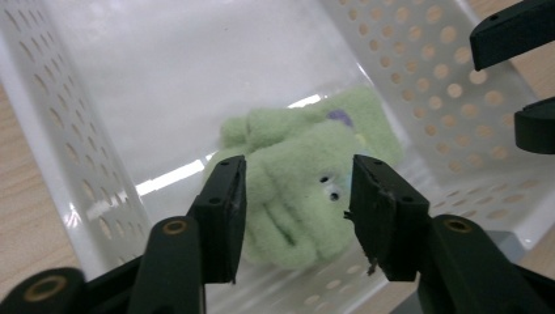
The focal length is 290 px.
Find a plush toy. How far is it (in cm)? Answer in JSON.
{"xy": [308, 178], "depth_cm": 13.2}
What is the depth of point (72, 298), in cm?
5.0
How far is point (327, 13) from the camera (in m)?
0.236
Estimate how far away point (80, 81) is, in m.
0.173
